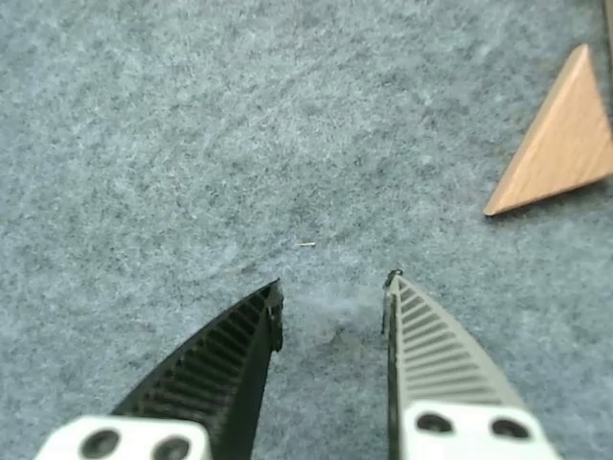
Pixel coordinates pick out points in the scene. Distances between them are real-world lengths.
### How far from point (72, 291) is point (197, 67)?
~8.6 centimeters

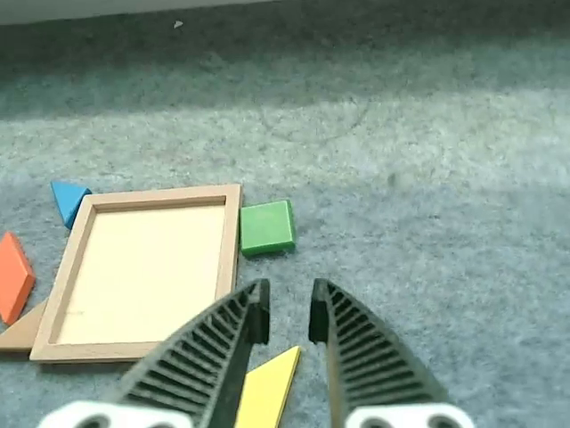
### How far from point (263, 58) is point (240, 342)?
~33.1 centimeters

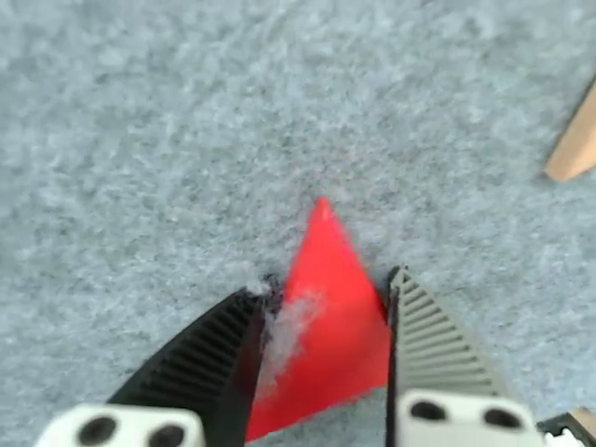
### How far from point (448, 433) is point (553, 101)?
~7.5 centimeters

